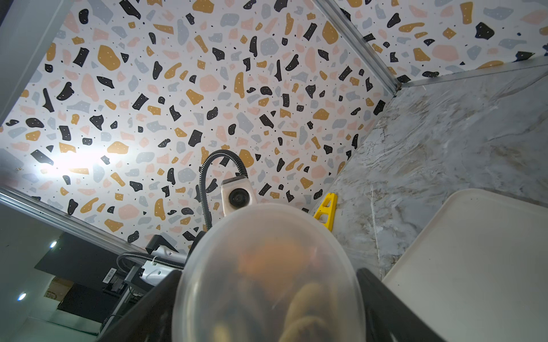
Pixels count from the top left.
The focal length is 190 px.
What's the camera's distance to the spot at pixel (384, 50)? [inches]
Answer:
25.1 inches.
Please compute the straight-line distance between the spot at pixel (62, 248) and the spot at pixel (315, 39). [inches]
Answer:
44.8 inches.
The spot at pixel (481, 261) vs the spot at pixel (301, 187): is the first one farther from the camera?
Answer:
No.
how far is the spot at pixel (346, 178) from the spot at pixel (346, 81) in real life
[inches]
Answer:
13.2 inches.
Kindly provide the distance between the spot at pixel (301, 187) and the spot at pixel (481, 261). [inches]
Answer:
20.7 inches.
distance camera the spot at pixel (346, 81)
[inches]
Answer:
27.9 inches.
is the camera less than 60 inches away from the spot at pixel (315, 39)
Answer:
Yes.
